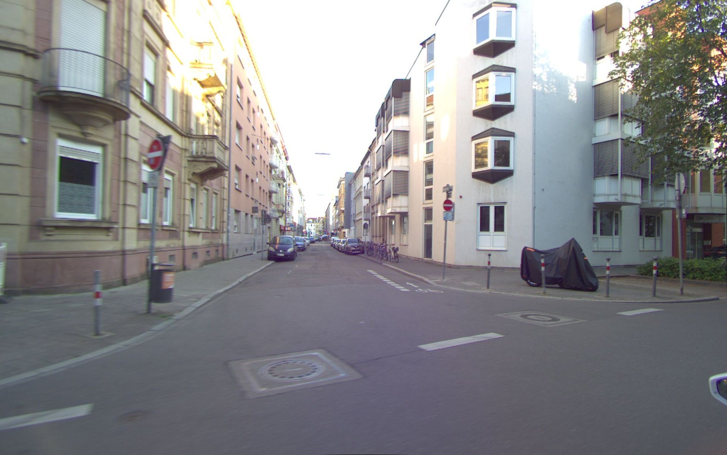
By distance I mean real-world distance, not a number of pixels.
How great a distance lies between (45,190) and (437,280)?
11.1 meters

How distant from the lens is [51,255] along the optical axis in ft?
27.3

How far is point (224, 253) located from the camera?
21.4 m

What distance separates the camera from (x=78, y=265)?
8738 millimetres

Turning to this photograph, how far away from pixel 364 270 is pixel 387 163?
14.1m

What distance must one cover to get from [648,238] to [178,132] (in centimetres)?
2575

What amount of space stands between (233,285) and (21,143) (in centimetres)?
595

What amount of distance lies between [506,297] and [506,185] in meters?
9.10

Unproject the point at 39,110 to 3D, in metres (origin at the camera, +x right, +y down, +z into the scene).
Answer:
(-7.23, -2.54, 8.26)

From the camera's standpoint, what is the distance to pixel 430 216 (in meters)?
23.2

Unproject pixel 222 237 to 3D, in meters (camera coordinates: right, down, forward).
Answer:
(-8.08, 0.40, 20.98)

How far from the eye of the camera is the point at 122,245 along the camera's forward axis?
33.1ft

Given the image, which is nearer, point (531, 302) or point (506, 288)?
point (531, 302)

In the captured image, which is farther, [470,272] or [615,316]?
[470,272]

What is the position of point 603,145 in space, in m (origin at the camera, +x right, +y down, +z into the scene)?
(11.77, -4.05, 18.51)

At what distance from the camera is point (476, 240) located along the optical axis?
17773 mm

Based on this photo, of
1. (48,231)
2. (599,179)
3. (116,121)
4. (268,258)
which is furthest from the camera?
(268,258)

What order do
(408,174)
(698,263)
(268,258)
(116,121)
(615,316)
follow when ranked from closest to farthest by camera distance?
(615,316)
(116,121)
(698,263)
(268,258)
(408,174)

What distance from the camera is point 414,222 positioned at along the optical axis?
82.9 feet

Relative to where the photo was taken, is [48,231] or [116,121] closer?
[48,231]

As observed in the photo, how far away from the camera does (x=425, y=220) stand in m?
23.7

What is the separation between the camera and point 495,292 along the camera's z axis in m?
10.2

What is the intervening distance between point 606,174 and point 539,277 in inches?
438
